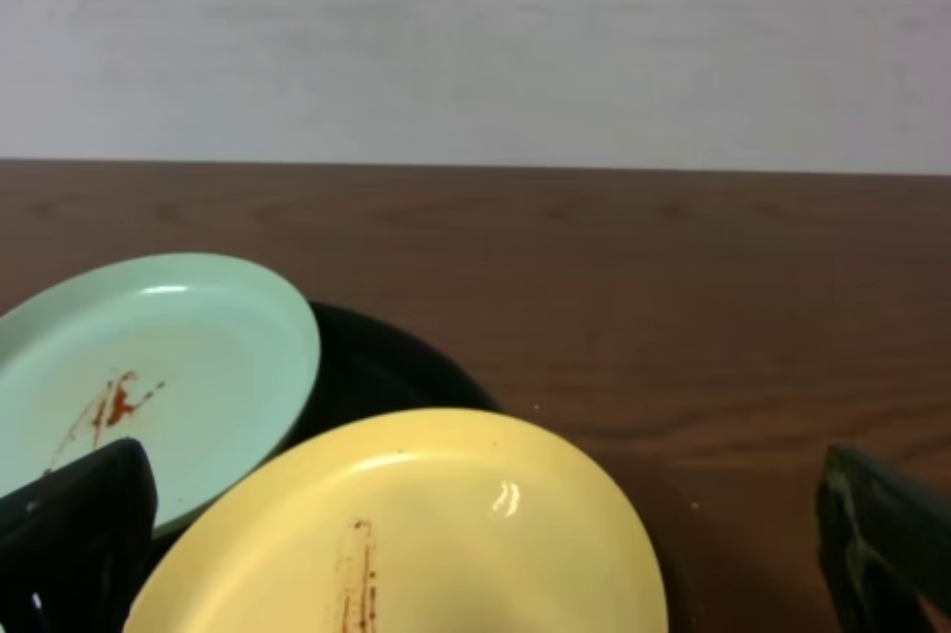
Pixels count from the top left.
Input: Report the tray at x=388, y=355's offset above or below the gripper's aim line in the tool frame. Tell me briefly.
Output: Go 0.133 m down.
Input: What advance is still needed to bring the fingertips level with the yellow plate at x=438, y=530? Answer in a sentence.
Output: The fingertips would draw even with the yellow plate at x=438, y=530 after a forward move of 0.127 m.
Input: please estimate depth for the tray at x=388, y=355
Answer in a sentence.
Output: Measured from the camera, the tray at x=388, y=355 is 0.374 m away.
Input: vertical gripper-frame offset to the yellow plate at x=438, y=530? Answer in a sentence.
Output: Viewed through the wrist-mounted camera, the yellow plate at x=438, y=530 is displaced vertically from the gripper's boresight by 0.140 m down.
